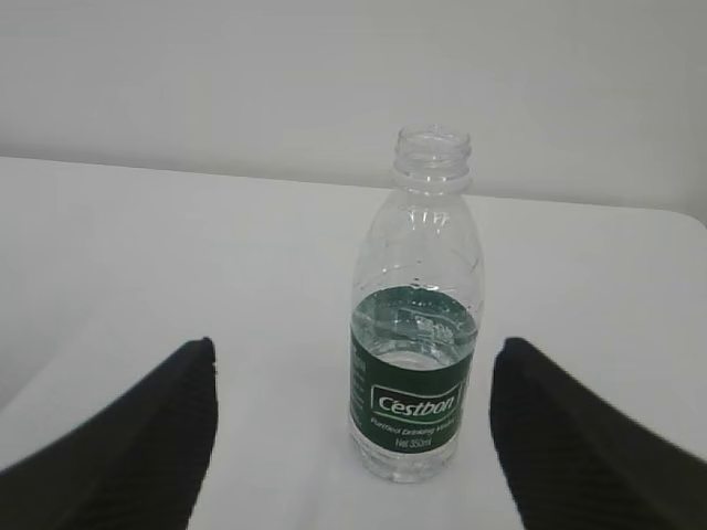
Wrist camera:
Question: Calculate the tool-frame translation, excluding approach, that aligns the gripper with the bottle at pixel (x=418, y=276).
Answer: right: 2.8 centimetres, down: 2.7 centimetres

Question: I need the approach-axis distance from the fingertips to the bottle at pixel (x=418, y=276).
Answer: 9.0 centimetres

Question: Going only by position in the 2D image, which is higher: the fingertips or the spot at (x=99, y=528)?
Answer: the fingertips

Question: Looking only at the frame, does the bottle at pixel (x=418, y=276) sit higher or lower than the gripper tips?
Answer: higher

